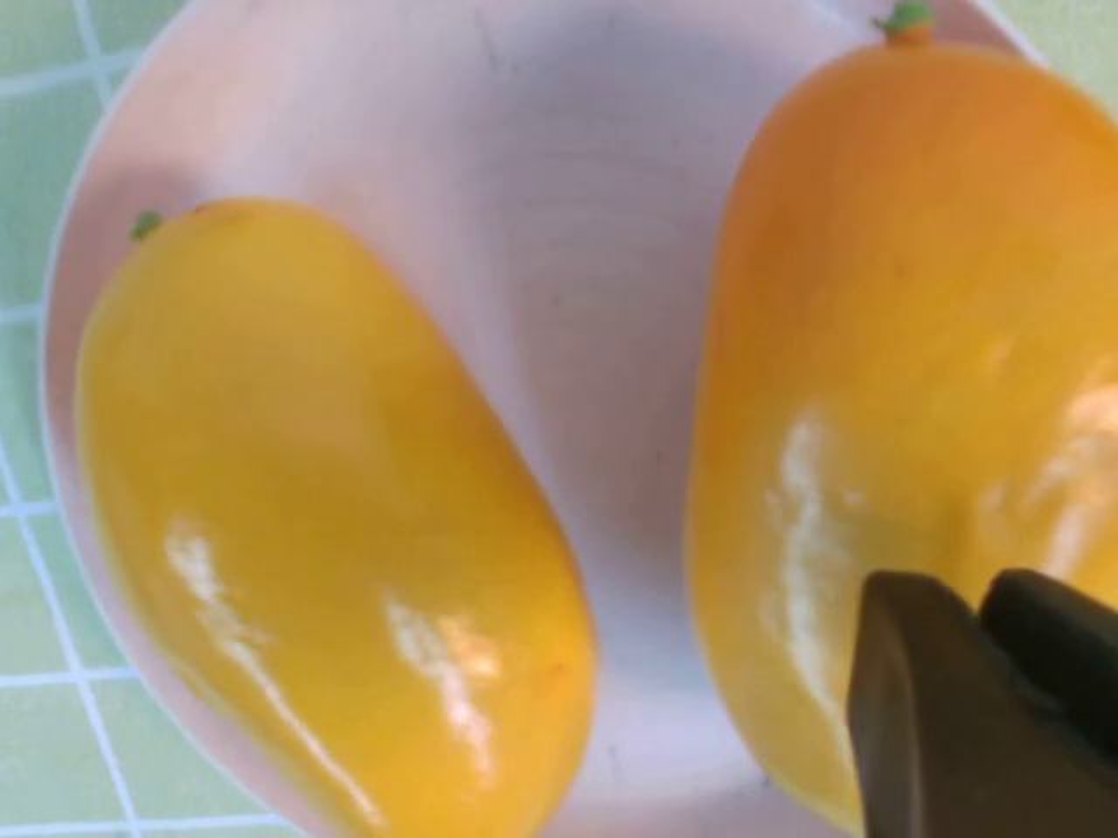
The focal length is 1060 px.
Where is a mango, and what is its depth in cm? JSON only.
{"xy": [336, 542], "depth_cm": 15.6}
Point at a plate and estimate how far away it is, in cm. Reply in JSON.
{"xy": [533, 156], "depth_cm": 18.4}
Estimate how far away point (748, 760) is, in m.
0.21
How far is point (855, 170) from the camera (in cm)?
13.0
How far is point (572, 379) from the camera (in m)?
0.20
